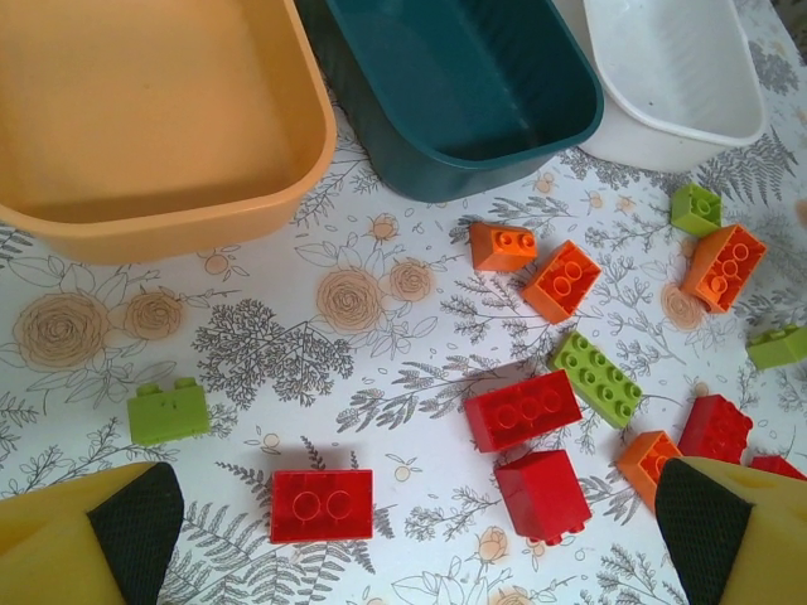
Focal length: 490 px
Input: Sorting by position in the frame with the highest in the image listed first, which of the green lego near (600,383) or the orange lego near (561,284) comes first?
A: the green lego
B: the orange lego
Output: B
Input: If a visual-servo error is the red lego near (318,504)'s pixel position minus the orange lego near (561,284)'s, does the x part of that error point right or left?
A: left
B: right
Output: A
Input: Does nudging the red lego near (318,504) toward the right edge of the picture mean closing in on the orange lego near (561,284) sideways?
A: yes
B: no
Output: A
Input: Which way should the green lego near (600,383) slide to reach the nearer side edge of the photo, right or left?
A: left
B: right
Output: B
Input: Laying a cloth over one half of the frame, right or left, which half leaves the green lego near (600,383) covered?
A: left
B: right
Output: B
